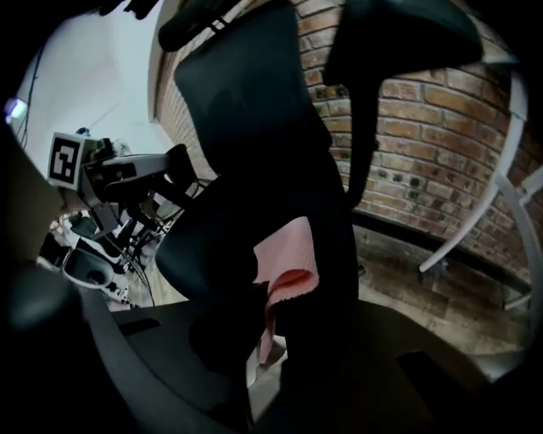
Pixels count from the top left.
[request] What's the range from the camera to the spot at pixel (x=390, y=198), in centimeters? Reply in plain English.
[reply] Looking through the camera, the spot at pixel (x=390, y=198) is about 44.3 centimeters away.
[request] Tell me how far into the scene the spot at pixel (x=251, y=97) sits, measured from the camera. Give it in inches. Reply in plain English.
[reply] The spot at pixel (x=251, y=97) is at a depth of 12.5 inches.
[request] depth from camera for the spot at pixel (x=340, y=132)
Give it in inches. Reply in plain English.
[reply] The range from the camera to the spot at pixel (x=340, y=132) is 15.6 inches.
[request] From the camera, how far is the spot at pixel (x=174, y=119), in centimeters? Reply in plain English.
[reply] The range from the camera to the spot at pixel (x=174, y=119) is 105.1 centimeters.
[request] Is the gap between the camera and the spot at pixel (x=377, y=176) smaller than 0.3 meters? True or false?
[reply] False.
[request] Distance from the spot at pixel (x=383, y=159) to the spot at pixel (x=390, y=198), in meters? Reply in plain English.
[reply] Going straight from the spot at pixel (x=390, y=198) to the spot at pixel (x=383, y=159) covers 0.189 meters.
